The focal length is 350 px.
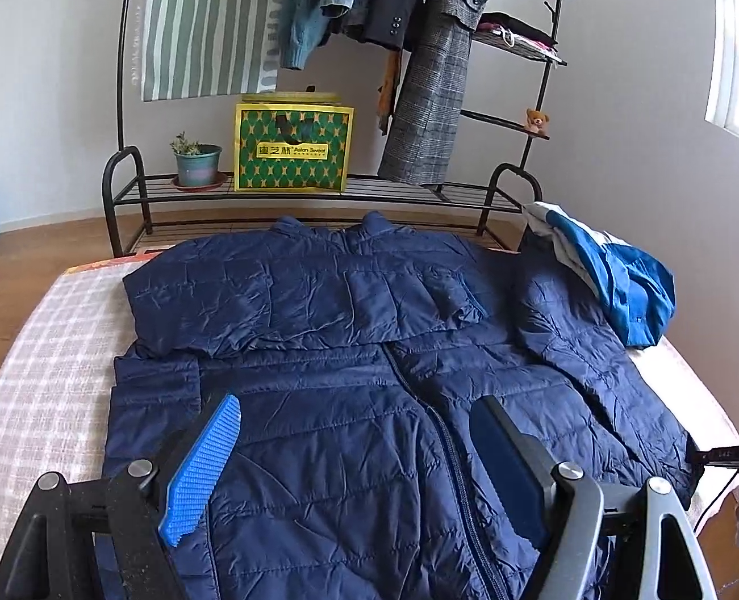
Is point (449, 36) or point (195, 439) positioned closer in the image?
point (195, 439)

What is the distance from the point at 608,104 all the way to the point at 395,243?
1366 millimetres

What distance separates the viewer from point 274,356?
1.229 feet

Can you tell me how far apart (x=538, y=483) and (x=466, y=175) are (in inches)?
65.83

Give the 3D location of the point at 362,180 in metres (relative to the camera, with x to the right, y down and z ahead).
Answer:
(-0.022, -0.440, 1.240)

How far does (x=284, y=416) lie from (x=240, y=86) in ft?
3.099

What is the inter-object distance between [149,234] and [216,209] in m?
0.309

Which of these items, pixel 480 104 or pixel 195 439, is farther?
pixel 480 104

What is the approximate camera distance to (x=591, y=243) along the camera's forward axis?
53.7cm

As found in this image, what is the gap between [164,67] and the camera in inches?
28.32

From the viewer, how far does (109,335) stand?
0.374 metres

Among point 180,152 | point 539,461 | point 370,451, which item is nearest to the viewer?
point 539,461

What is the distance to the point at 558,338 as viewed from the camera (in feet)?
1.419

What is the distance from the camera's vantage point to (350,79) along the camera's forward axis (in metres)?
1.136

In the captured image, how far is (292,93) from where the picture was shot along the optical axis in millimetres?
913

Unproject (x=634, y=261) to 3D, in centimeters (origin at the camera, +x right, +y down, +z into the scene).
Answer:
(56.4, -8.4, 58.9)

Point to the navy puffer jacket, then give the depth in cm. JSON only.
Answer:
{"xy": [350, 401], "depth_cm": 31.2}

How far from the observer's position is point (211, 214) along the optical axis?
1309 mm
